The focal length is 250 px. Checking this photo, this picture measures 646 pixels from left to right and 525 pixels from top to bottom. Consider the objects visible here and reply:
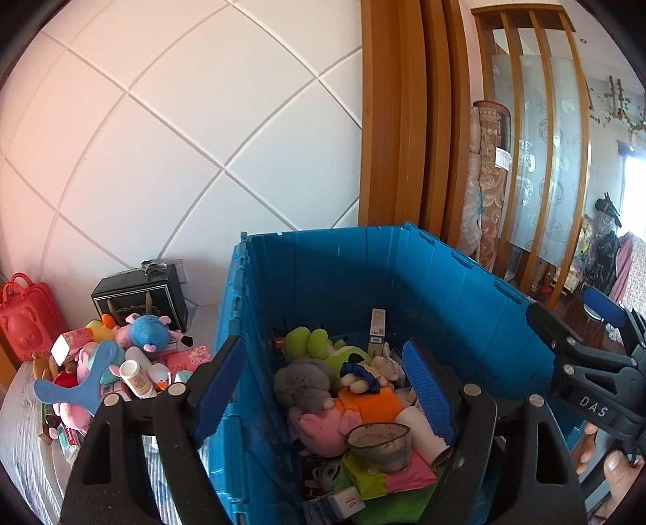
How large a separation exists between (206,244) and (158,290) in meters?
0.210

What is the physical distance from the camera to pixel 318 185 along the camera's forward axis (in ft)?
2.522

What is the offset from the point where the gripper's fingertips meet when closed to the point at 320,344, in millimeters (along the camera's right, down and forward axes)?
(-3, 101, 331)

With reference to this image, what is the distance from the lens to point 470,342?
0.365 meters

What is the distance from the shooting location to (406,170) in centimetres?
72.1

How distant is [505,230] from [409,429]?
1.295 m

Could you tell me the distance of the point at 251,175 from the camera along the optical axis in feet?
2.195

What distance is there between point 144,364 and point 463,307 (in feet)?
2.118

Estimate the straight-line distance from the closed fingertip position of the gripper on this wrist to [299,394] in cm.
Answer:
26.6

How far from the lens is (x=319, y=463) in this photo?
12.36 inches

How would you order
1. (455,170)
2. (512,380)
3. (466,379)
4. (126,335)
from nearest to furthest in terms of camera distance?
(512,380), (466,379), (126,335), (455,170)

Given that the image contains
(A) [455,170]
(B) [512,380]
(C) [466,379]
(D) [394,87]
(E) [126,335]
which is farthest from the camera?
(A) [455,170]

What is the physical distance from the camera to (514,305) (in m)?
0.279

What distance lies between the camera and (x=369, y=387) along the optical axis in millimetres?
352

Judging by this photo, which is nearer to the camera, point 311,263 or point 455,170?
point 311,263

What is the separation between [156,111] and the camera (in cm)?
45.9

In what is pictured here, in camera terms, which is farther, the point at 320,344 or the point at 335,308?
the point at 335,308

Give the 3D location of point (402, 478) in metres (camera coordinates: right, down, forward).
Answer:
(0.097, 0.247, 0.211)

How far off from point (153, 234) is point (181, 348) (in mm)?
348

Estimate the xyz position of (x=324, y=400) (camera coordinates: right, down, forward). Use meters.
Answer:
(0.003, 0.193, 0.344)

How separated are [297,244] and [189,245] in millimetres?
374

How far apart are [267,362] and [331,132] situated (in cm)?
69.3

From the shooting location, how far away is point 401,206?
0.786 meters

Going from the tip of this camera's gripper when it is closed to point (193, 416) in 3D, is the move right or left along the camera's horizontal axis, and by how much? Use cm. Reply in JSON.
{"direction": "left", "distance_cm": 4.1}

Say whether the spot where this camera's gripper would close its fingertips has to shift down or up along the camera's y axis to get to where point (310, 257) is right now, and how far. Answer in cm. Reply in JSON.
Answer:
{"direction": "up", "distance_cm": 7.0}

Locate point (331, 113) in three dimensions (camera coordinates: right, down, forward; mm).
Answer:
(30, -512, 676)
